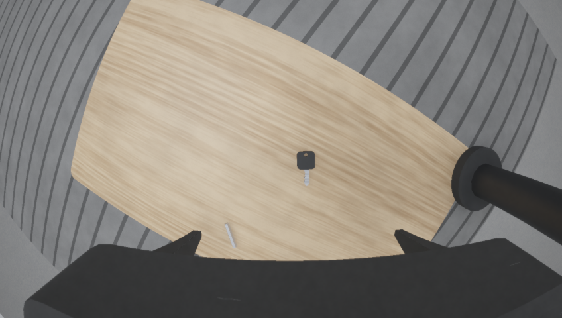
how do i move the hand so it points straight at point (272,258), left/right and up/down
(Unit: centimeters) No need to be exact. Answer in a sentence.
Relative to where the gripper currently aims, point (272,258) lies 2cm left and 12cm down.

Where is the driver bit at (230,235) left-right relative to the gripper fingers, and how far, in centimeters? No need to be exact. Answer in a sentence.
Lining my fingers up with the driver bit at (230,235) takes a sideways move of 7cm left.

How far must the end effector travel sideways and vertically to aim directly at point (275,238), in centimeters? No need to be exact. Answer in a sentence.
Before approaching point (275,238), the arm must first move 2cm left and 9cm down.

State the up/down offset of point (134,34) from the gripper's pointing line in the gripper frame. (Unit: centimeters) No need to be exact. Answer in a sentence.
Seen from the wrist camera, point (134,34) sits off the gripper axis vertically, at 17cm up.

Please estimate how far point (134,34) lies ahead of the gripper tips along its pointing axis. (Unit: centimeters) No need to be exact. Answer in a sentence.
The fingertips would draw level with point (134,34) after a forward move of 16cm.

what's the side-to-side gap from the fingers to point (134,34)
(Unit: centimeters) No need to be exact. Answer in a sentence.
Measured sideways from the fingers, the position of point (134,34) is 20cm left.

Is the key at (305,163) inside 11cm of the manipulator's finger tips? Yes or no?
no

What forward advance puts the fingertips level with the driver bit at (230,235), in centimeters? No need to be exact. Answer in a sentence.
Depth-wise, along the approach, the driver bit at (230,235) lies in front of the fingers by 16cm.

